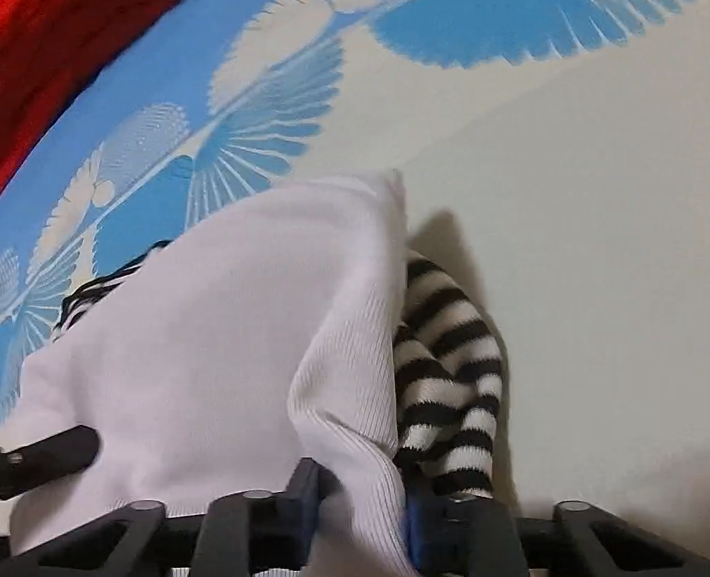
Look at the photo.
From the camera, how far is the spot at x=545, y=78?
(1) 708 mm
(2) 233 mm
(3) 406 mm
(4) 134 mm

(2)

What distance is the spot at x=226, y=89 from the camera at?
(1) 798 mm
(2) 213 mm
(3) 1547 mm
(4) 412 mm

(4)

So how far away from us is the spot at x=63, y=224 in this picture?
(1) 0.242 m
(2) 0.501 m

(2)

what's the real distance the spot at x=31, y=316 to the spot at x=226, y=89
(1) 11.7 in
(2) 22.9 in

(1)

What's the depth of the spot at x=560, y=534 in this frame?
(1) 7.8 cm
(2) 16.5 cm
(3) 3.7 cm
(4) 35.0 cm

(1)

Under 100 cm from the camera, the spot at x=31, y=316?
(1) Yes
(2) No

(1)

